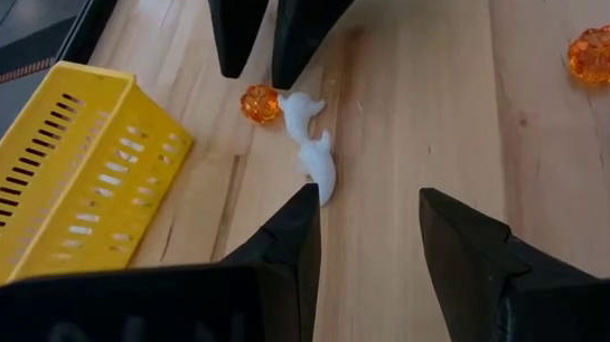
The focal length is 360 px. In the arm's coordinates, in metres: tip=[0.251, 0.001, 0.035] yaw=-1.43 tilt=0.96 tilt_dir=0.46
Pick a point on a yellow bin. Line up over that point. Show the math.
Yellow bin: pixel (92, 150)
Going straight down, the gripper lands at: (428, 243)
Gap right in the picture ≈ -0.147 m
Gap up in the picture ≈ 0.048 m
Picture right, in the arm's axes = (cos(yaw), sin(yaw)) = (cos(-1.43), sin(-1.43)) = (0.140, -0.990)
Picture up, in the arm's axes = (-sin(yaw), cos(yaw)) = (0.990, 0.140)
Move = gap right × picture right + gap up × picture up = -0.147 × (0.140, -0.990) + 0.048 × (0.990, 0.140) = (0.027, 0.152) m
Target = tip + move = (0.251, 0.001) + (0.027, 0.152) = (0.278, 0.153) m
Distance to move = √(0.027² + 0.152²) = 0.154 m
Lined up already (within 0.02 m)? 0.154 ≥ 0.02, so no
